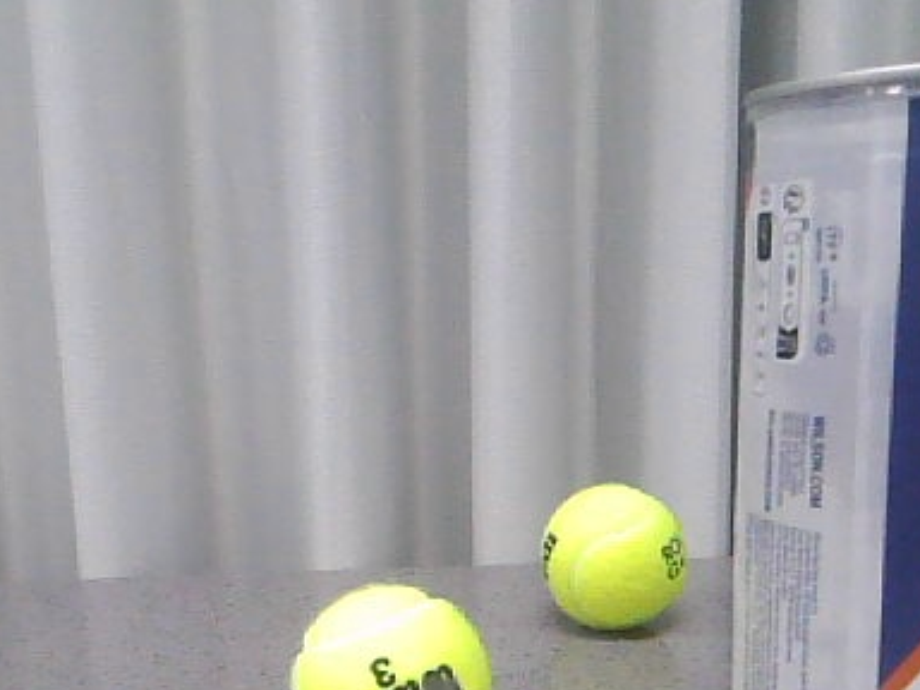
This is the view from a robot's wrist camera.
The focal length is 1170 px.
Query: Is the tennis ball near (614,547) closer to the left or right edge of the photo?
Result: right
Query: After spinning the image half a turn, is the tennis ball on the right-hand side?
Result: no
